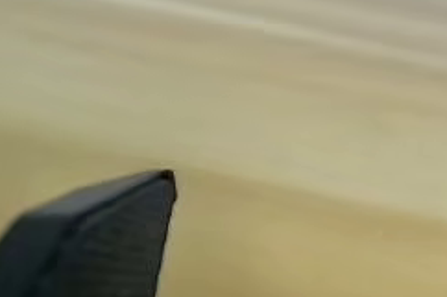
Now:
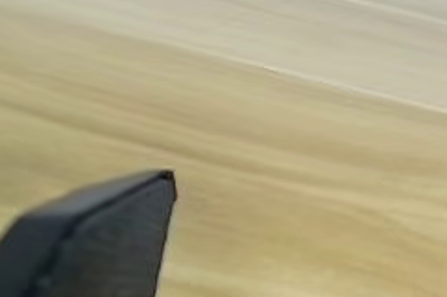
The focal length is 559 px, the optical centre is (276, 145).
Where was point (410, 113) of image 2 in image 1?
out of view
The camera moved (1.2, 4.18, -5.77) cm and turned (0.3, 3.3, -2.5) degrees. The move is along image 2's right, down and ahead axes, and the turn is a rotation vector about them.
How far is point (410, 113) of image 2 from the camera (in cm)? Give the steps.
Match in image 1: out of view, so can't triangulate
Estimated depth ≈ 26.8 cm
